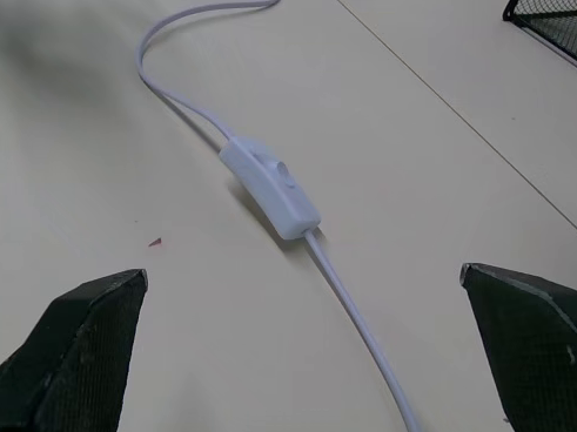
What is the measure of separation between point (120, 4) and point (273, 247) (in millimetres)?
254

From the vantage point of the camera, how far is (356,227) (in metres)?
0.240

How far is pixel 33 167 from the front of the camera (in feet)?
0.750

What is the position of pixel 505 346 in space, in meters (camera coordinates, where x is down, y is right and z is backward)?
(0.024, 0.040, -0.087)

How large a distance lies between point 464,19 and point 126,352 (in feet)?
1.541

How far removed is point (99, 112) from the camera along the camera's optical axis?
26.6 centimetres

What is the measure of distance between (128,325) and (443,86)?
33.1 centimetres

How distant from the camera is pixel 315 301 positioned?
0.205 m

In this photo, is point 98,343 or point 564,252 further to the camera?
point 564,252

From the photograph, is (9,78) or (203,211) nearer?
(203,211)

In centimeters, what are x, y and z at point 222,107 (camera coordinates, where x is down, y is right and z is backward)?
(-6.7, -4.1, -28.8)

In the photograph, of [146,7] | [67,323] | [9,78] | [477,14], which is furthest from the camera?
[477,14]

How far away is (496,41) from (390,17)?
0.098 m

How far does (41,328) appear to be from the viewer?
0.067m

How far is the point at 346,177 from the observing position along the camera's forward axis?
0.868 ft

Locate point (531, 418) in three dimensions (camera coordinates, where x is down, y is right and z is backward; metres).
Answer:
(0.034, 0.041, -0.078)

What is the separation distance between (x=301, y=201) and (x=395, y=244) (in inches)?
2.18

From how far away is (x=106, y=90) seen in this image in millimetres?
280

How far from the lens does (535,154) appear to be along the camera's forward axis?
318mm

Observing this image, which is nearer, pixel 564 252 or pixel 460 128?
pixel 564 252

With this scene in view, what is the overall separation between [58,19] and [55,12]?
0.034ft

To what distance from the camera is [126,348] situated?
87 mm

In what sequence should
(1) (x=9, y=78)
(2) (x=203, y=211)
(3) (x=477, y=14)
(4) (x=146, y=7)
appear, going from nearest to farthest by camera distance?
(2) (x=203, y=211)
(1) (x=9, y=78)
(4) (x=146, y=7)
(3) (x=477, y=14)
